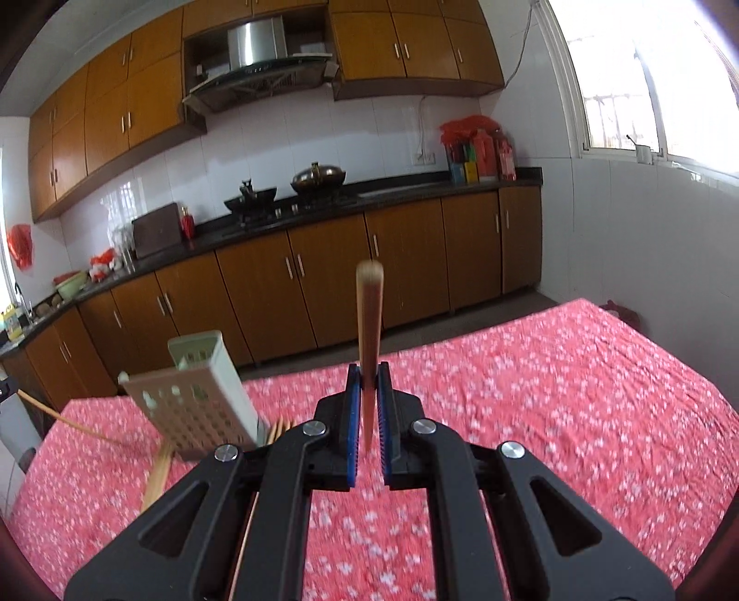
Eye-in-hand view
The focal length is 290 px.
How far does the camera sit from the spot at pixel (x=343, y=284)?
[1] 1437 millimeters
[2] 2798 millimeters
[1] 1437 millimeters
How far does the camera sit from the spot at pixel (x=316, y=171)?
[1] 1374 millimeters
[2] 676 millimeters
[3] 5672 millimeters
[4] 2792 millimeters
[1] 1374 millimeters
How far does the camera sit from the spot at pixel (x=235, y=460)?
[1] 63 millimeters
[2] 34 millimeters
[1] 63 millimeters
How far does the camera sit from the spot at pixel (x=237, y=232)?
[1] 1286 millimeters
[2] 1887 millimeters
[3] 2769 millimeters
[1] 1286 millimeters
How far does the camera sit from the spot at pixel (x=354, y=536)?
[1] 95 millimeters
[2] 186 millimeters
[2] 186 millimeters
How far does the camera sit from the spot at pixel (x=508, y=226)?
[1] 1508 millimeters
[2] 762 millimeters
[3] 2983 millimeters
[1] 1508 millimeters
